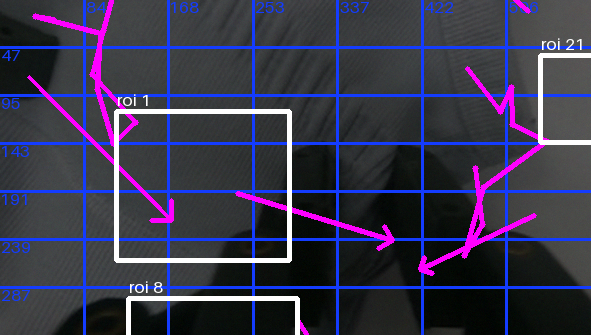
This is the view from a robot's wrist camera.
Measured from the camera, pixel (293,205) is 7.6 centimetres away.
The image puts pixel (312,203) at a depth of 7.7 centimetres.
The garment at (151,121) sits 10.2 centimetres from the camera.
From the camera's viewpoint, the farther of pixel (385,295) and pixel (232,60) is pixel (385,295).
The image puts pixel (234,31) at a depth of 9.6 centimetres.
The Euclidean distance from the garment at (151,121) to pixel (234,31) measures 2.9 centimetres.
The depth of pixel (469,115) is 9.6 centimetres.
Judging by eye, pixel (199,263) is 10.6 centimetres from the camera.
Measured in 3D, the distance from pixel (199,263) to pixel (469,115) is 7.5 centimetres.
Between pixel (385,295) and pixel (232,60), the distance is 8.2 centimetres.
